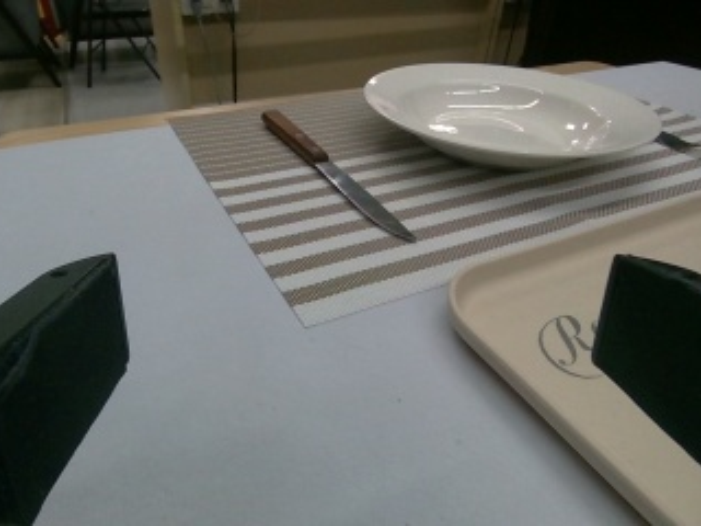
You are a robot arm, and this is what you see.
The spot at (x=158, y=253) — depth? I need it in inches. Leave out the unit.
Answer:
9.7
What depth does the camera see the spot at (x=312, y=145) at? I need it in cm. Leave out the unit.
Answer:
34.9
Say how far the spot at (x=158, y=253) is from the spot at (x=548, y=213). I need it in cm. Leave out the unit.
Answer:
23.4
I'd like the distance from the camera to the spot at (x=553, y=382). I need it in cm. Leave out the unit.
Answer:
19.1
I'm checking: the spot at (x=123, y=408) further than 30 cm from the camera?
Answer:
nope
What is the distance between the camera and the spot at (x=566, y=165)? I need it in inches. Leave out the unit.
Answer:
14.6
